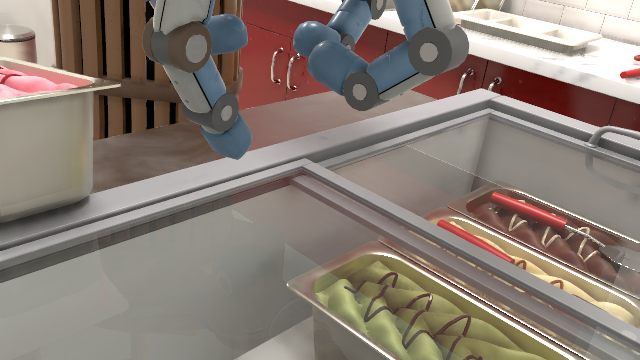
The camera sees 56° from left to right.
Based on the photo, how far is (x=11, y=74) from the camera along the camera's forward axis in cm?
63.3

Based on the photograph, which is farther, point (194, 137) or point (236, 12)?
point (236, 12)

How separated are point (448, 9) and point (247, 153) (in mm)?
531

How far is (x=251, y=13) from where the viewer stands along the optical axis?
2433 mm

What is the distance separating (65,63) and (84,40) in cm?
6.7

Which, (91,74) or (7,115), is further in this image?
(91,74)

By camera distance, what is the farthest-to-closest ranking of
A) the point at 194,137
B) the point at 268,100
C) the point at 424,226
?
the point at 268,100 → the point at 194,137 → the point at 424,226

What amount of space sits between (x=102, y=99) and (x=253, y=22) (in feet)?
4.418

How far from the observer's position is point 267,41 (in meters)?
2.407

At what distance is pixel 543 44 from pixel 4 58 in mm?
1438

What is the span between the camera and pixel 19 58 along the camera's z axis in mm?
3036

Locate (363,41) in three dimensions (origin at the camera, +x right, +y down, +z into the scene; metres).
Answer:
(0.149, -0.474, 2.065)

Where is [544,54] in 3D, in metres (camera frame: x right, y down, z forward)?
(0.620, -0.346, 1.667)

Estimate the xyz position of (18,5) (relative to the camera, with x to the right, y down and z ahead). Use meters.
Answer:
(-1.607, -0.930, 3.218)

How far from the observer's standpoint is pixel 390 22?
1.913 m

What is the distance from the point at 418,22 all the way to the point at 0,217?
1.488 ft

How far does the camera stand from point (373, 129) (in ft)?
2.967

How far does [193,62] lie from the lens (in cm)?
26.0

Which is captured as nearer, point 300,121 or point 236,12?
point 300,121

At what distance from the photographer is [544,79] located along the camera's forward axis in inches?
65.17

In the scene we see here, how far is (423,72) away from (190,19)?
104 mm

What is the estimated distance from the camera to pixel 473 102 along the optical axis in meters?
1.085

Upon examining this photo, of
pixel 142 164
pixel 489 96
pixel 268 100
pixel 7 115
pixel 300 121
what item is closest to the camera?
pixel 7 115
